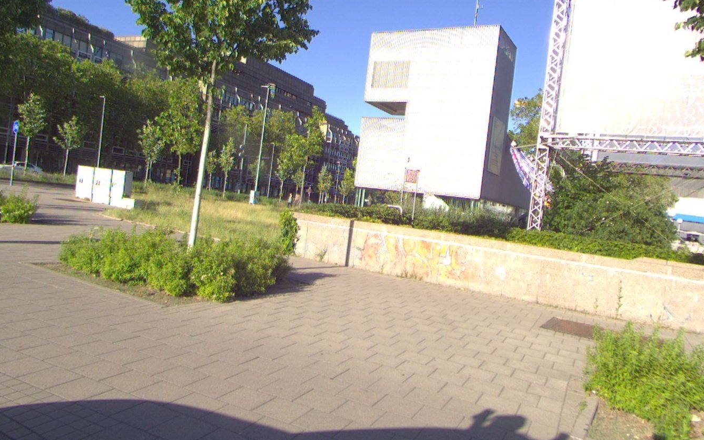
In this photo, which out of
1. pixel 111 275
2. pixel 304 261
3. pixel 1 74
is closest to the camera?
pixel 111 275

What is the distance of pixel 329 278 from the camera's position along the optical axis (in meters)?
8.79

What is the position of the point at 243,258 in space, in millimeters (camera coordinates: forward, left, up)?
(7241, 1486, -505)

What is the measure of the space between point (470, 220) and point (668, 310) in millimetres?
9574

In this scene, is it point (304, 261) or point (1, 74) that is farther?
point (1, 74)

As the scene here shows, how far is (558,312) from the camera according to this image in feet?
26.6

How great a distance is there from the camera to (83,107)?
64.1m

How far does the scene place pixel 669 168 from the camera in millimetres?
17766

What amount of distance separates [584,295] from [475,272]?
183 centimetres

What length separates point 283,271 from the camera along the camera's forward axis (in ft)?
26.2

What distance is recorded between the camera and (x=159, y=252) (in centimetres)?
678

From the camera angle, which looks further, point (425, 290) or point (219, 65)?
point (425, 290)

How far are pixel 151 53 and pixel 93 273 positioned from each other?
9.61 ft

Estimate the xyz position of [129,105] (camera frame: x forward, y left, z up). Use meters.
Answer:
(71.58, 30.12, 14.97)

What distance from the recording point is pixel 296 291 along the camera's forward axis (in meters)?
7.47

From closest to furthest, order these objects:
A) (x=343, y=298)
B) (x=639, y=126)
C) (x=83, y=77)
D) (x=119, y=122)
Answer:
(x=343, y=298), (x=639, y=126), (x=83, y=77), (x=119, y=122)

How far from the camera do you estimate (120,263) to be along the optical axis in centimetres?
674

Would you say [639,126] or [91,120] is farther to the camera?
[91,120]

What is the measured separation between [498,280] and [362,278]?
7.83 ft

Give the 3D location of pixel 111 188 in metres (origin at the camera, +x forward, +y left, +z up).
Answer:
(21.67, 9.84, 1.24)

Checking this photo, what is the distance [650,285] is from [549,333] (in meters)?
2.47

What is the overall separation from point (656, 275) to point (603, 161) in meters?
9.72

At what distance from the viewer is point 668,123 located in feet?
44.3
